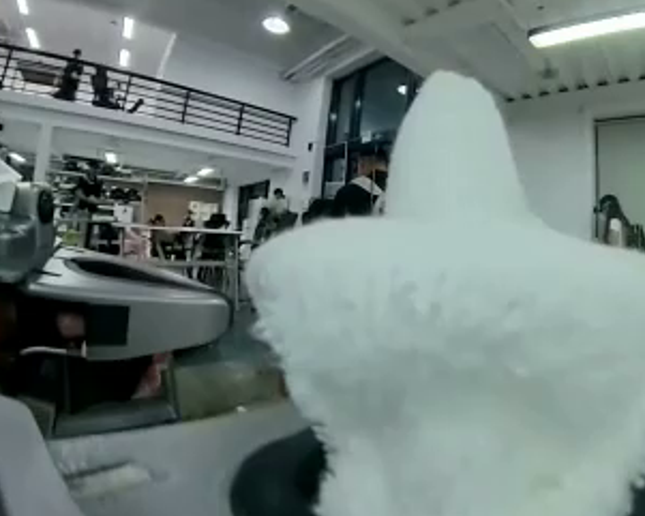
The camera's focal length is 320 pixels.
### closest to cam between point (598, 31) and point (613, 155)? Use a full sentence.
In the depth comparison of point (598, 31) and point (613, 155), the closer one is point (598, 31).

### Distance between point (382, 67) and point (271, 110) please
Measure in m. Use a full sentence.
The Euclidean distance from point (382, 67) to point (271, 110) measures 3.14 meters.

### Tell me the distance between the camera and point (181, 270). Measure in m. Use a full sentence.
Along the camera's viewing axis, point (181, 270) is 3.35 meters out.

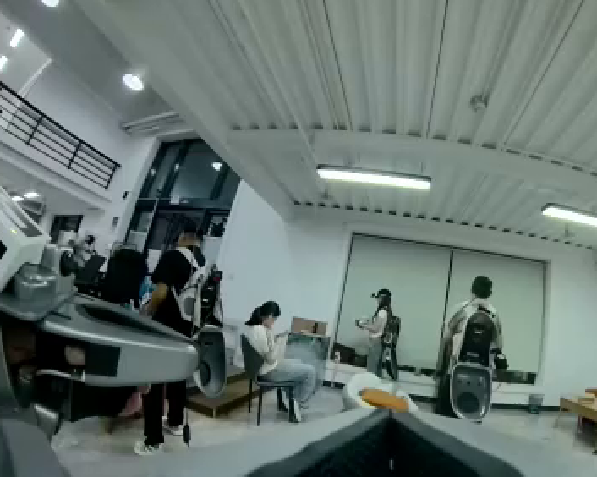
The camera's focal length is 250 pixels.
### closest to cam between point (220, 183) and point (298, 322)? Use a full sentence.
In the depth comparison of point (220, 183) and point (298, 322), the closer one is point (298, 322).

### Distance between point (462, 276) and point (220, 183) please
Measure in m. Use a full sentence.
The Euclidean distance from point (462, 276) to point (220, 183) measures 5.36 meters.

### Tell me the distance between the camera and point (354, 317). Measure in m. Use a full sentence.
Along the camera's viewing axis, point (354, 317) is 3.98 meters out.

